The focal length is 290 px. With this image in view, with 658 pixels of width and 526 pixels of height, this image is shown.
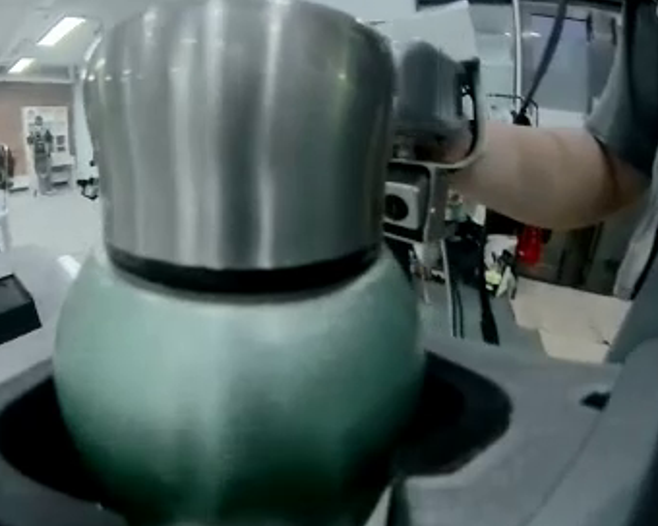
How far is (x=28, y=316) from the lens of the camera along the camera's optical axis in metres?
0.388

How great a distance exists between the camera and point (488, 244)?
8.325 ft

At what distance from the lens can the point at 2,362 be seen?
319mm

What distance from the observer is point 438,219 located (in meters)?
0.183

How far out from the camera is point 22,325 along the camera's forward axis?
0.379 metres

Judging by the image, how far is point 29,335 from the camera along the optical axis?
0.391 m

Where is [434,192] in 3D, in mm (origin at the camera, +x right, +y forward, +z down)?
(63, 172, -39)

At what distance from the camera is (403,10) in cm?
213.0

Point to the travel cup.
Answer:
(240, 360)

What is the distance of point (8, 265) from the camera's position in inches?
21.12
